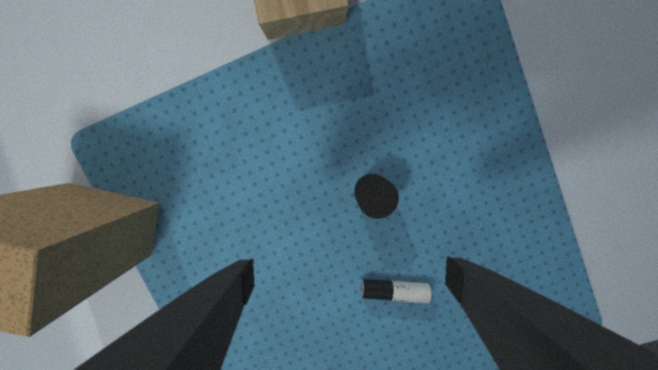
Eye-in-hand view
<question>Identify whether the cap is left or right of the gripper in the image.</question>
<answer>It's right for the cap.</answer>
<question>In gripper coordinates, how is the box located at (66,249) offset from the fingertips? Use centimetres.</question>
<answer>It needs 13.5 centimeters to the left, 0.9 centimeters up and 0.6 centimeters forward.</answer>
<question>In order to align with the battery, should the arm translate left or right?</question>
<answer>From what I can see, right.</answer>
